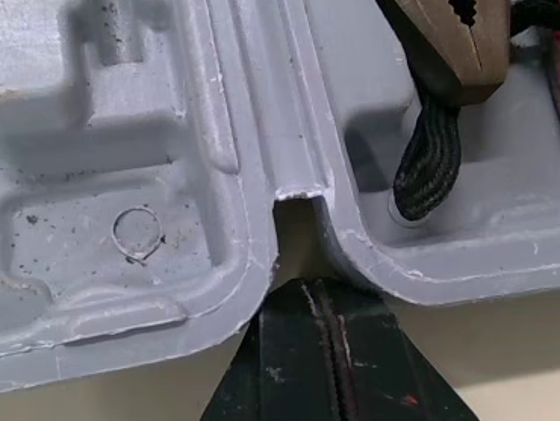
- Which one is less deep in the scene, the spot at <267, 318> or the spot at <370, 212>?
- The spot at <267, 318>.
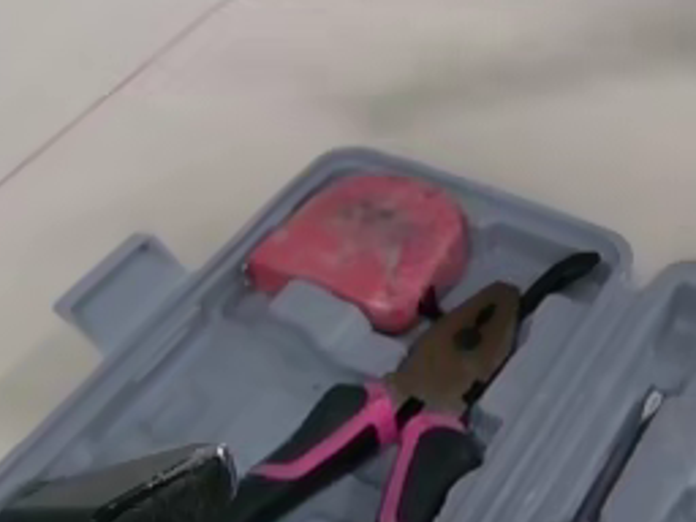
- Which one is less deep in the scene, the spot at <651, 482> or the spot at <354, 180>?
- The spot at <651, 482>.
